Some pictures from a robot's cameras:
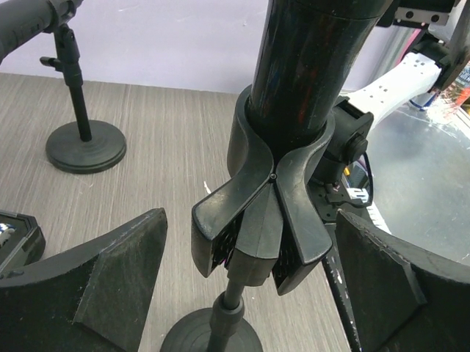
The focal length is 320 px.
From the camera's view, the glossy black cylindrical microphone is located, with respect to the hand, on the right.
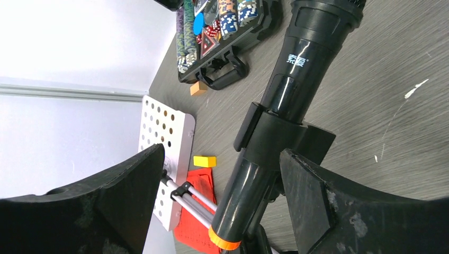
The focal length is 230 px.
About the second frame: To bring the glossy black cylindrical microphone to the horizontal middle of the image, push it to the left.
